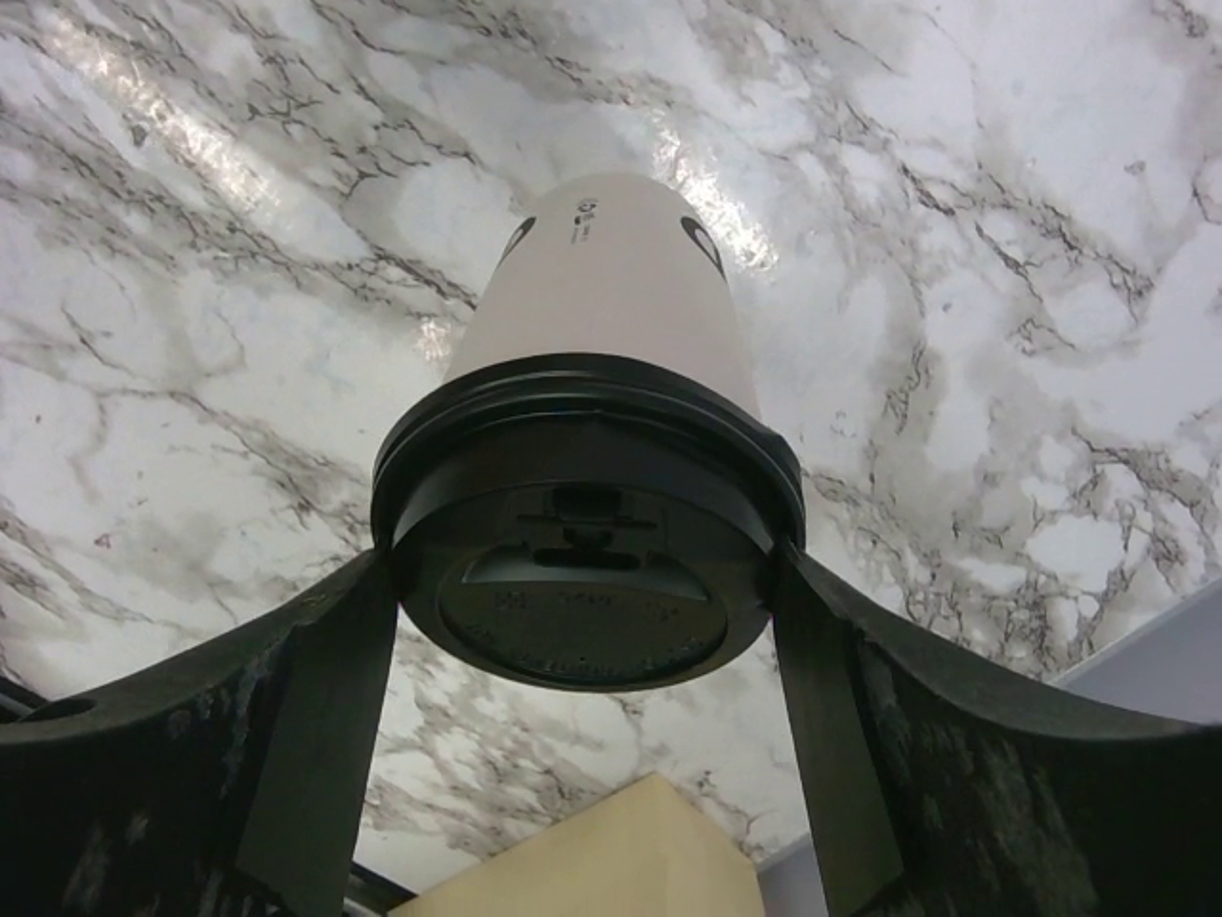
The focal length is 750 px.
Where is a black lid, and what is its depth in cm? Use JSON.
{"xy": [583, 511], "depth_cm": 12.3}
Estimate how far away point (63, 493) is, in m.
0.332
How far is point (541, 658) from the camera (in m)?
0.158
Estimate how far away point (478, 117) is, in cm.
27.1
